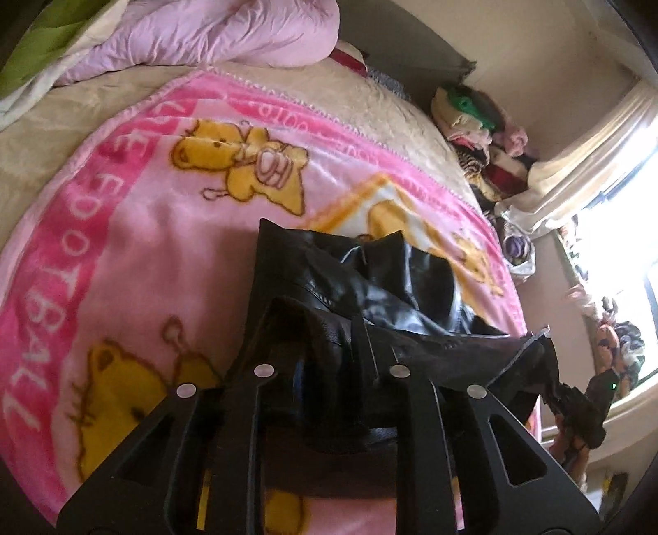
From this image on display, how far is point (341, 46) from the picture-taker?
1.144 metres

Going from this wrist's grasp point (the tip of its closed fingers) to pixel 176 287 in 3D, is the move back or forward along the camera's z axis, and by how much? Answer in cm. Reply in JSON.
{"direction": "forward", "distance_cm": 6.2}

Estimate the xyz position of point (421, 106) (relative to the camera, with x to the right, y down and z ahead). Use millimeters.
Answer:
(720, -1198, 1580)

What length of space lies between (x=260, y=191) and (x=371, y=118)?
0.659 m

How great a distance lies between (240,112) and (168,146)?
0.557ft

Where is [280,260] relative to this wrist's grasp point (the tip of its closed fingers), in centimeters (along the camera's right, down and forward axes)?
(-4.2, -3.7, 9.7)

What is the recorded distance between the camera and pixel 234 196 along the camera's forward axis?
29.0 cm

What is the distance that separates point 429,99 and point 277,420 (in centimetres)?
211.5

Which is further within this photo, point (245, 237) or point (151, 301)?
point (245, 237)

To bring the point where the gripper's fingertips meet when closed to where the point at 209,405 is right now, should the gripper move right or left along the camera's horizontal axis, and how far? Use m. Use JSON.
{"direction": "left", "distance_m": 0.035}

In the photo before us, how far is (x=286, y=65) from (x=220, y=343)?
0.876m

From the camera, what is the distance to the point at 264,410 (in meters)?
0.064

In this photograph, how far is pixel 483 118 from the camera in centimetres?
125.5

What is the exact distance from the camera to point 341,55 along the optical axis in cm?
112.9

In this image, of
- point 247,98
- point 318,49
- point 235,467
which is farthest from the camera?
point 318,49

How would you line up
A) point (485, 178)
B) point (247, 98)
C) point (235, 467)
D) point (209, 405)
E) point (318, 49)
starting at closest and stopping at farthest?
point (235, 467)
point (209, 405)
point (247, 98)
point (318, 49)
point (485, 178)

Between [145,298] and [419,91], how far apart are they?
2041 mm

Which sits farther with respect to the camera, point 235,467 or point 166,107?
point 166,107

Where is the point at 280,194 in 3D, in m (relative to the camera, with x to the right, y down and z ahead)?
(-0.065, -0.095, 0.336)

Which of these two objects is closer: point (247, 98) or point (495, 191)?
point (247, 98)

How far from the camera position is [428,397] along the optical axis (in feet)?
0.209

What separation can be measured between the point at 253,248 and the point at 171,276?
0.098m

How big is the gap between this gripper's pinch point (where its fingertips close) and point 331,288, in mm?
95

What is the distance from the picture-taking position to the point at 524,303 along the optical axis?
4.865 feet

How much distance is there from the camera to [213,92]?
366 mm

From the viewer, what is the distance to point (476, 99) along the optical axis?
1.214 metres

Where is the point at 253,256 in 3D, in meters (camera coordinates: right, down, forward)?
(-0.079, -0.007, 0.262)
